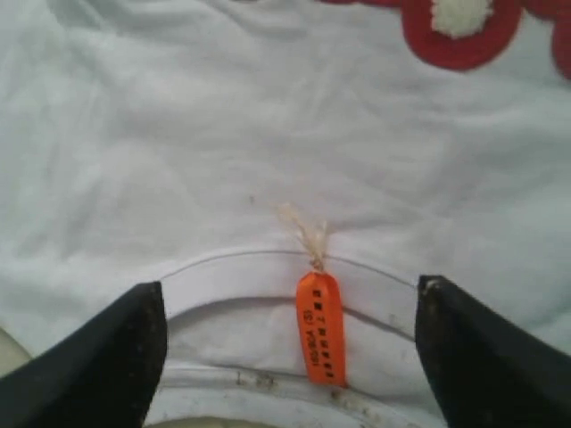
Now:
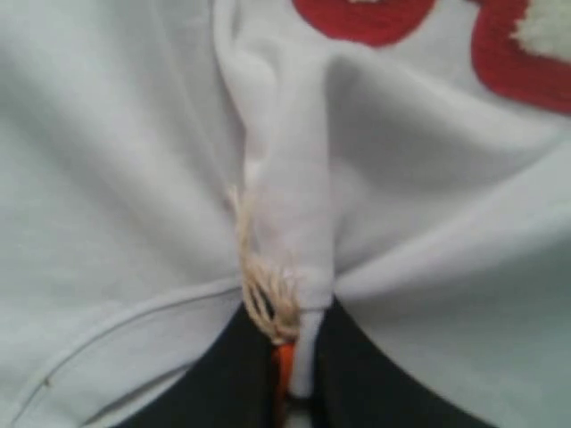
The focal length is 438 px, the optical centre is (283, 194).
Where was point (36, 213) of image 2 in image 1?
[179, 199]
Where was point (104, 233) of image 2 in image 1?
[217, 211]
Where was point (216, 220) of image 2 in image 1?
[283, 202]
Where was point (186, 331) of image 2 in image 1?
[264, 274]
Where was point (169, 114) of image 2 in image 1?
[255, 136]
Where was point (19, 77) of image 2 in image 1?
[172, 119]
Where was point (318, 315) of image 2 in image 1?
moved
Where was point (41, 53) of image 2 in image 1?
[184, 105]
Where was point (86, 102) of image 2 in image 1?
[208, 132]
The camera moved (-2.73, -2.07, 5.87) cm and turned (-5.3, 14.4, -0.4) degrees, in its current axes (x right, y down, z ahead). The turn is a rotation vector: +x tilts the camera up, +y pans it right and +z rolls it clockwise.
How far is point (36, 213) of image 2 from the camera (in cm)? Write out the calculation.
Match in image 1: (179, 199)
Lens distortion: small
With the camera's turn undone = (179, 199) rotated by (5.3, -14.4, 0.4) degrees = (52, 155)
Parallax in y = 155 − 213 = -58 px
Pixels from centre = 155 − 194 = -39 px
Depth = (focal length × move down − pixels from centre × move ahead) ÷ parallax = (438 × (-2.07) − (-39) × 5.87) ÷ (-58) = (-906.66 − (-228.93)) ÷ (-58) = -677.73 ÷ (-58) = 11.7 cm
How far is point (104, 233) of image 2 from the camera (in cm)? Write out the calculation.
Match in image 1: (217, 211)
Lens distortion: small
With the camera's turn undone = (217, 211) rotated by (5.3, -14.4, 0.4) degrees = (97, 169)
Parallax in y = 169 − 233 = -64 px
Pixels from centre = 169 − 194 = -25 px
Depth = (focal length × move down − pixels from centre × move ahead) ÷ parallax = (438 × (-2.07) − (-25) × 5.87) ÷ (-64) = (-906.66 − (-146.75)) ÷ (-64) = -759.91 ÷ (-64) = 11.9 cm
